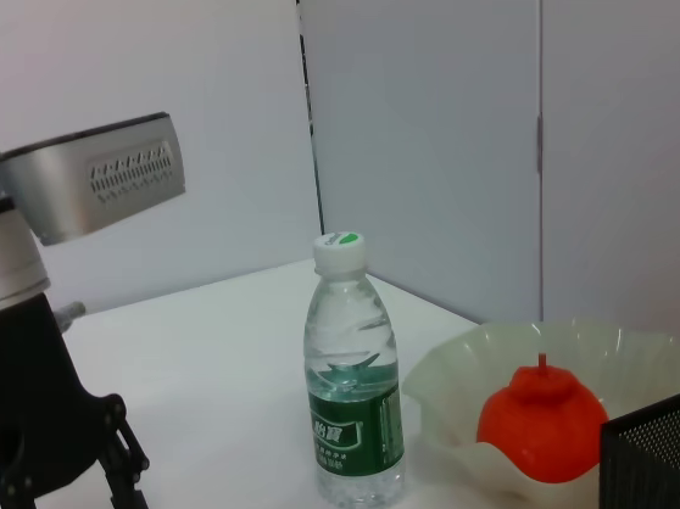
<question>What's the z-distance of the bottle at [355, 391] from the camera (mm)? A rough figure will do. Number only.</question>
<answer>451</answer>
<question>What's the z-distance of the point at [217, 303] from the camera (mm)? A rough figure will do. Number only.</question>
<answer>876</answer>
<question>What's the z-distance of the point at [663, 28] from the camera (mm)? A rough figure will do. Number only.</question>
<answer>498</answer>
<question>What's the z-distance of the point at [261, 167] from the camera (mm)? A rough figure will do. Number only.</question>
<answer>947</answer>
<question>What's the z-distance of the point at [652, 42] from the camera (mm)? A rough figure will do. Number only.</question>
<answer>508</answer>
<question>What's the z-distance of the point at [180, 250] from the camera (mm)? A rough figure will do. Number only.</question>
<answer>928</answer>
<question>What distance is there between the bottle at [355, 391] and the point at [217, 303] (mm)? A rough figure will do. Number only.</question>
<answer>453</answer>
